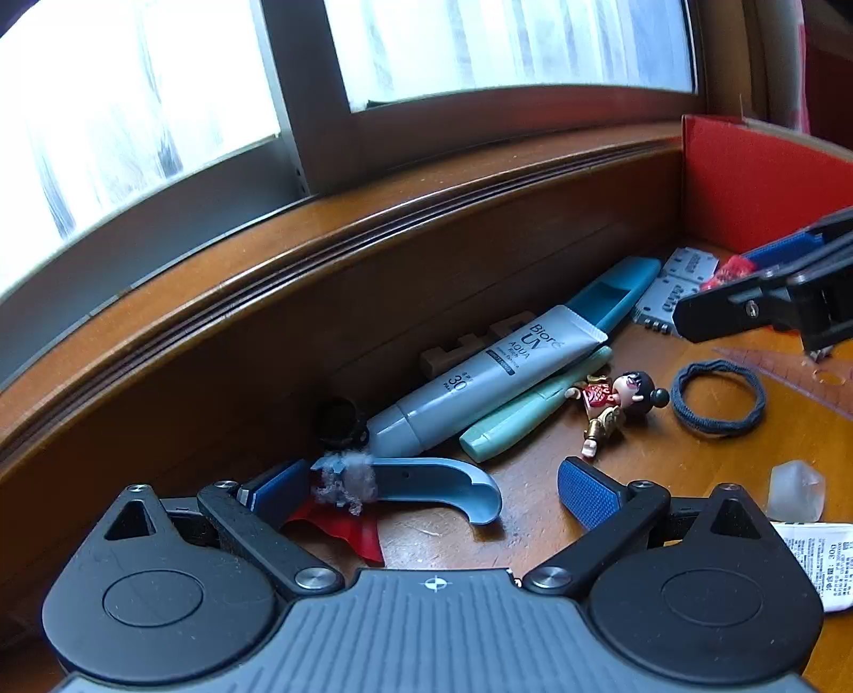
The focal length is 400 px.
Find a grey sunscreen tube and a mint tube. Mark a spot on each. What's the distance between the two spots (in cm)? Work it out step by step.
Grey sunscreen tube: at (491, 373), depth ≈ 18.4 cm
Mint tube: at (533, 413), depth ≈ 17.7 cm
Offset in the image plane ≈ 2.6 cm
Depth offset = 18.4 − 17.7 = 0.7 cm
Straight-line distance = √(offset in the image plane² + depth offset²) = √(2.6² + 0.7²) = 2.7 cm
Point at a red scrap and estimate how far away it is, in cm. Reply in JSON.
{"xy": [347, 528], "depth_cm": 14.9}
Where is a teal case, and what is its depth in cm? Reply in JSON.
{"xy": [613, 296], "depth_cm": 23.5}
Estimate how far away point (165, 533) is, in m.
0.065
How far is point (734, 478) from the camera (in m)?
0.134
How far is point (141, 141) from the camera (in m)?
0.239
